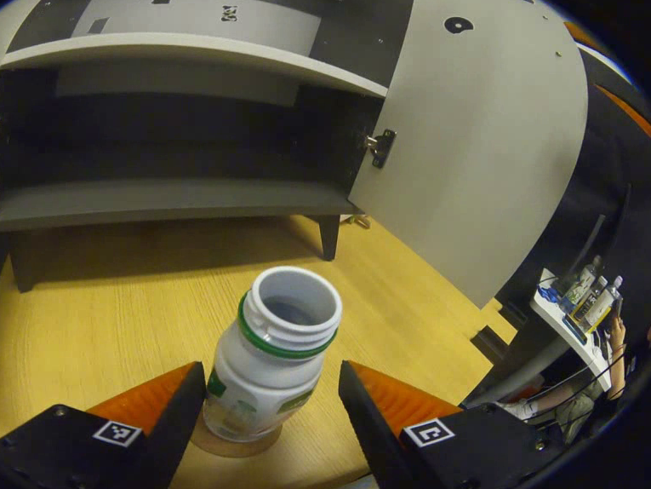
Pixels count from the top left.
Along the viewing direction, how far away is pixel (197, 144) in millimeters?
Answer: 444 mm.
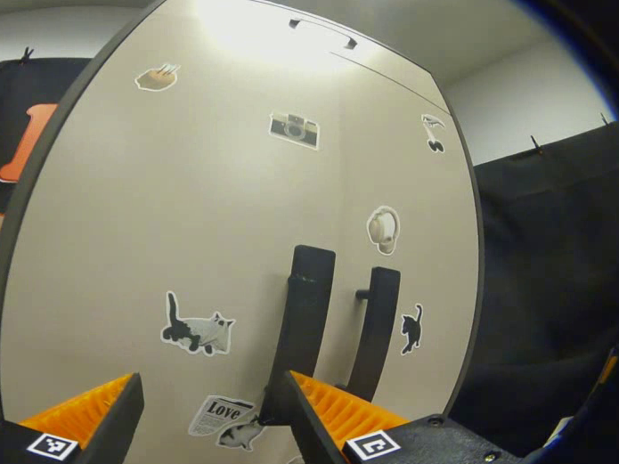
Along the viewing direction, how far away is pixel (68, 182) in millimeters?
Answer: 157 mm.
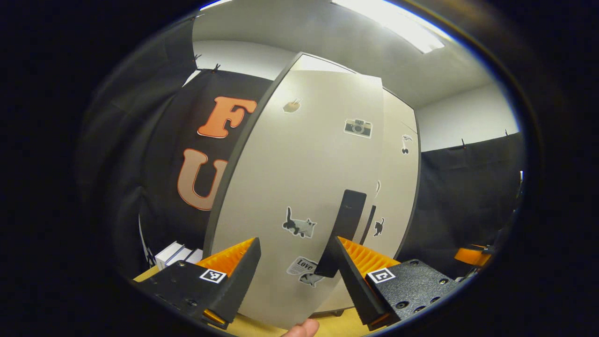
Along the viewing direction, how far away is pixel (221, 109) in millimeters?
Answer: 686 mm.
